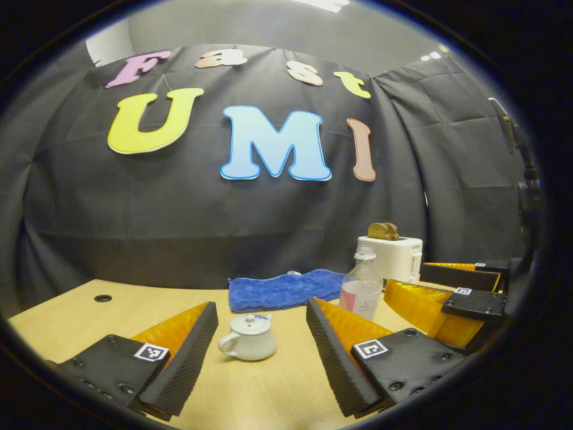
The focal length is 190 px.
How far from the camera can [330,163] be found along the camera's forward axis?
0.663 metres

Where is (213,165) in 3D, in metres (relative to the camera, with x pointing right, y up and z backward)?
(-0.223, 0.180, -0.544)

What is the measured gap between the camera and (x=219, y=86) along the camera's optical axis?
22.46 inches

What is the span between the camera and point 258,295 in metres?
0.443

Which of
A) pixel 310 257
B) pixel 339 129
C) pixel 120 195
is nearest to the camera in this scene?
pixel 120 195

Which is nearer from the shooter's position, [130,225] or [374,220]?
[130,225]

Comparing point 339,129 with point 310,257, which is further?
point 339,129

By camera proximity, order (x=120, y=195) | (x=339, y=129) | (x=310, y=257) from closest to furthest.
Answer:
(x=120, y=195) → (x=310, y=257) → (x=339, y=129)

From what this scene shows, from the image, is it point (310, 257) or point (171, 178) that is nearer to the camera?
point (171, 178)

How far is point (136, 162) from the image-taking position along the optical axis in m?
0.439

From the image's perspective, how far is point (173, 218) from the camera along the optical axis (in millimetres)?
488

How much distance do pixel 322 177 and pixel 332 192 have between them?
0.069 meters

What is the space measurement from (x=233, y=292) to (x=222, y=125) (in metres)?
0.606

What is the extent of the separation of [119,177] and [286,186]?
547 millimetres

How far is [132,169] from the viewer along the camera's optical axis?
433mm

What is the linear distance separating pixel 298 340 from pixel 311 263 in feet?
1.199

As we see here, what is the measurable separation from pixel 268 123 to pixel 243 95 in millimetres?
184

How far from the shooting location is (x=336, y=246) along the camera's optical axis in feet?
2.168

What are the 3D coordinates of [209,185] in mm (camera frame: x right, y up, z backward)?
(-231, 104, -535)

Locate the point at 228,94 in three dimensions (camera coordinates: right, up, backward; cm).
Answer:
(-20.3, 54.1, -57.7)

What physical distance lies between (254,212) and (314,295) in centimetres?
32.5

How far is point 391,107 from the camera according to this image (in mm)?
832

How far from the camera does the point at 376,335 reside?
7.6 cm
